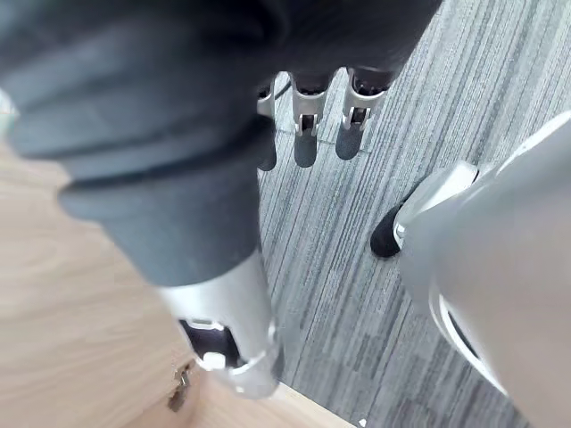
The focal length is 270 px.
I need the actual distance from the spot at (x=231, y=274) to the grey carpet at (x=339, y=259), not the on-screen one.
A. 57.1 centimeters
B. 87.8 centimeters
A.
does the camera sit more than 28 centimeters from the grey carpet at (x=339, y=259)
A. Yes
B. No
A.
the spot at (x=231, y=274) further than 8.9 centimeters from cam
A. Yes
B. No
B.
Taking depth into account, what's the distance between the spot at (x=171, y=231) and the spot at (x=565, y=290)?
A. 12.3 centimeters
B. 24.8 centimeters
A.
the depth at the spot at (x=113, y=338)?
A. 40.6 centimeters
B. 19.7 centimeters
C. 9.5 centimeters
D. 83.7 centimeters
A.
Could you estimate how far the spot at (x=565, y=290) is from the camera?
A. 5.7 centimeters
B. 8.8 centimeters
B.
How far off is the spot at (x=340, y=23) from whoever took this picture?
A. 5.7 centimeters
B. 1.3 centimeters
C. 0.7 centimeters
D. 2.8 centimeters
A.
